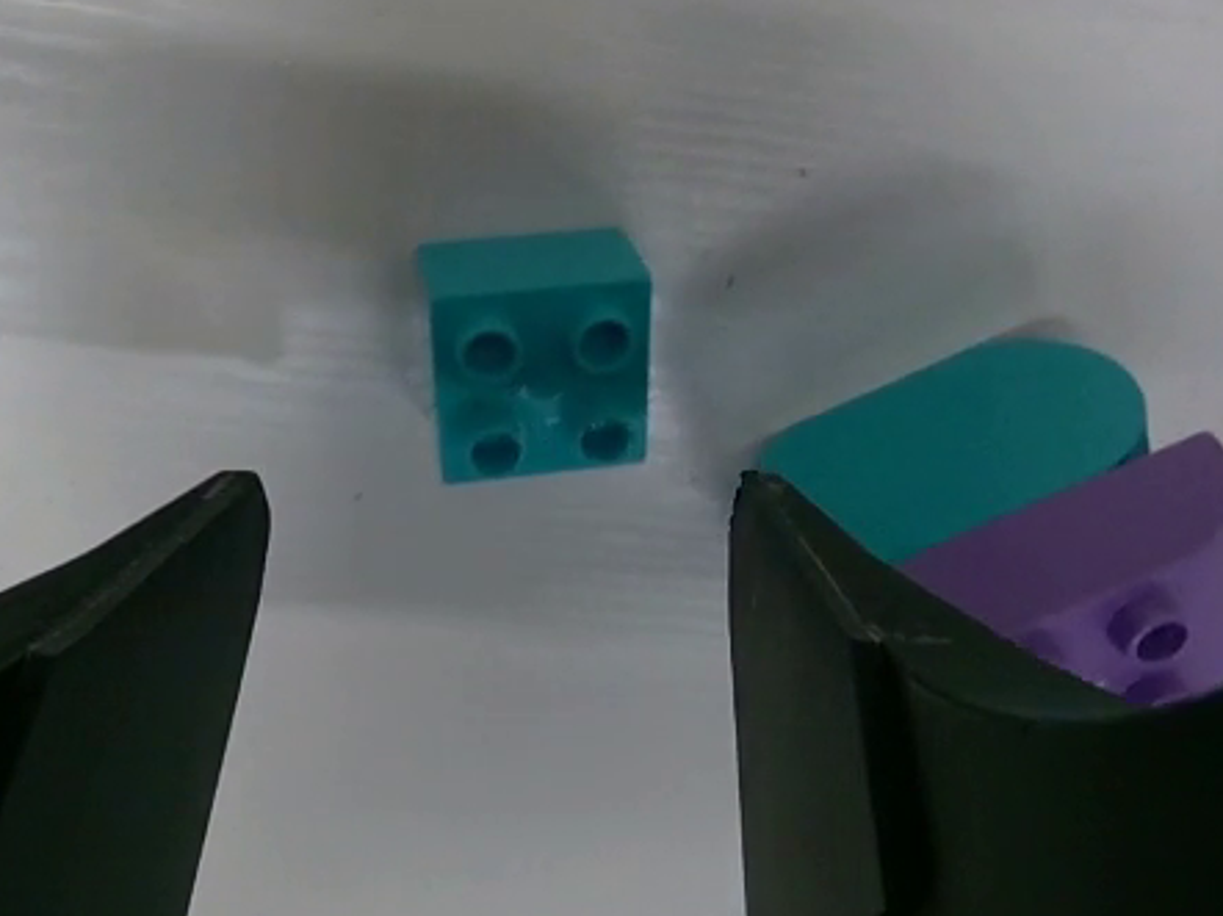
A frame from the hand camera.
If this photo were rotated a full 360 degrees, would the purple-and-teal brick at (1061, 496) end up to the right or left of the small teal brick at (532, 350)? -> Right
To switch this shot from landscape to portrait, suppose you rotate it a quarter turn to the left, counterclockwise. Would the purple-and-teal brick at (1061, 496) then sit above or below the small teal brick at (532, 350)? -> Above
